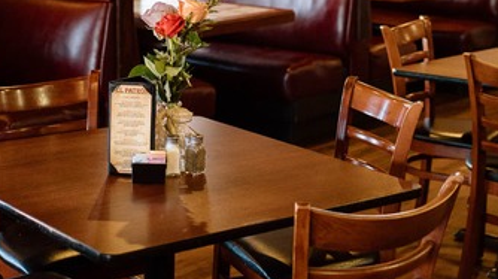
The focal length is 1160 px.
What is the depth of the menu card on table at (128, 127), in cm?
270.9
